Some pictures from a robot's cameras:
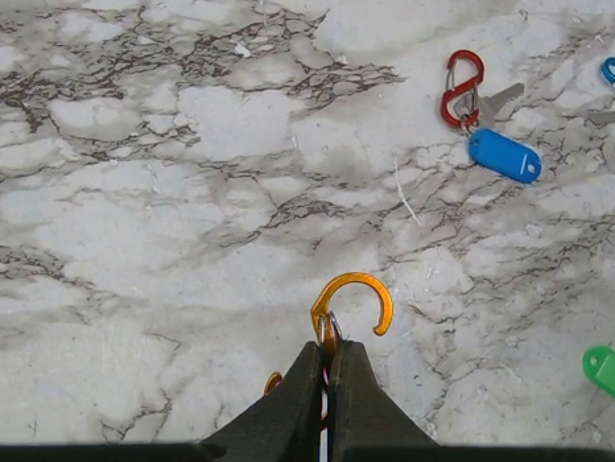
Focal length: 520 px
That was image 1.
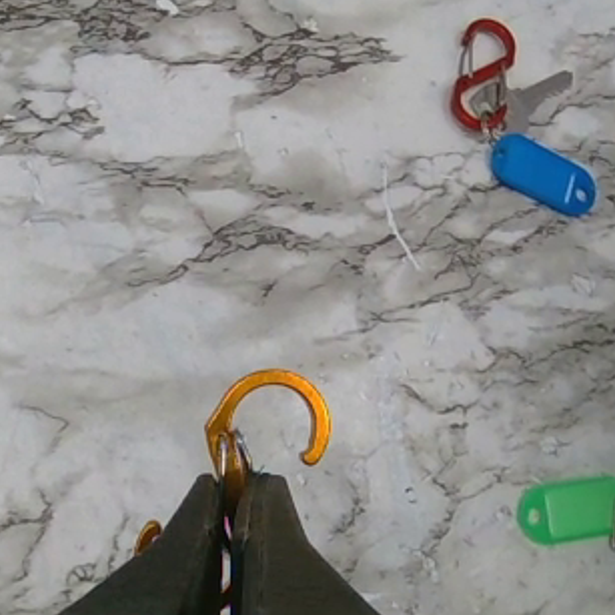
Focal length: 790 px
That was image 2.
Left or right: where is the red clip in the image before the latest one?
Right

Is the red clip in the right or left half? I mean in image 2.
Right

